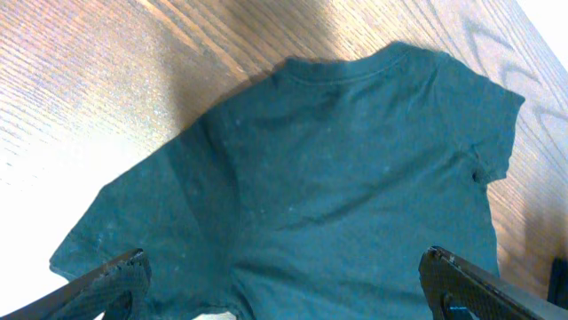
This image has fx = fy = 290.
1. What is the depth value of the fabric located at 285,212?
[A] 29 cm [B] 60 cm
A
2. Which way must you shift to be aligned with the sleeve located at 477,105: left or right?
[A] right [B] left
A
3. Estimate how much forward motion is left before the fingertips draw level with the sleeve located at 477,105.
[A] 33 cm [B] 20 cm [C] 12 cm
A
4. Is the gripper lined up with the fabric located at 285,212 to within 4 cm?
[A] No [B] Yes
A
